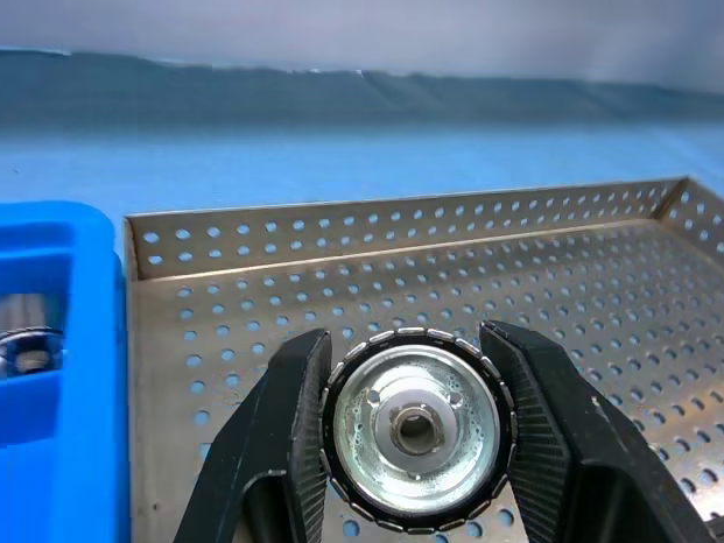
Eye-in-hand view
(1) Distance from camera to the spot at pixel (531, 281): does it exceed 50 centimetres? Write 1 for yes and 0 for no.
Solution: 0
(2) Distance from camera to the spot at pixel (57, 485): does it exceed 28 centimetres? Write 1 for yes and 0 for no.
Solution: 0
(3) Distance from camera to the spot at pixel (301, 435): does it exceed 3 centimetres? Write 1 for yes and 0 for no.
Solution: 1
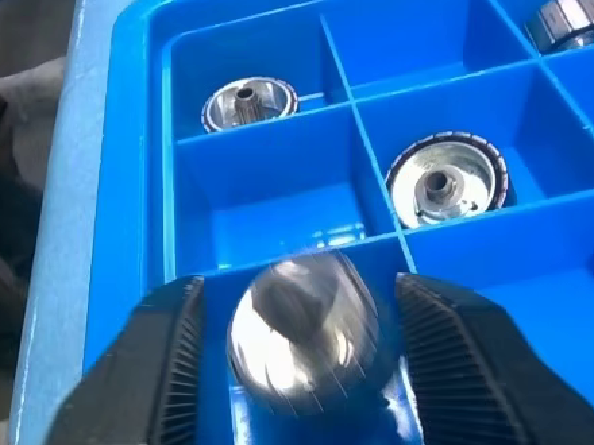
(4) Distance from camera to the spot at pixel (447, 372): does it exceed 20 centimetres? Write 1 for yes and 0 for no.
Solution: 0
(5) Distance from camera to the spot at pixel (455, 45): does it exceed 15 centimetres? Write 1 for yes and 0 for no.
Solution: 1
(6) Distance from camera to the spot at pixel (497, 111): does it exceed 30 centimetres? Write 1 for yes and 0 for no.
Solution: 0
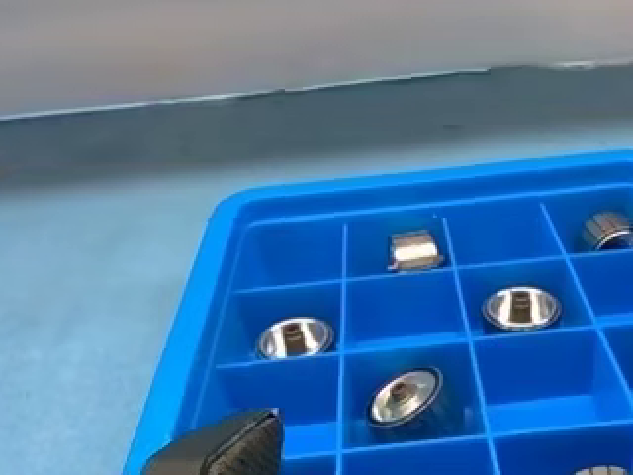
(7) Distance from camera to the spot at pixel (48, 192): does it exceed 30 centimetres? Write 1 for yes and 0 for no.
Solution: 1
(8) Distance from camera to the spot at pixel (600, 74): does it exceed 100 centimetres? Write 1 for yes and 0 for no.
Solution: 0
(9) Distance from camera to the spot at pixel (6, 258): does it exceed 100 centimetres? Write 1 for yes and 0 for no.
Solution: 0
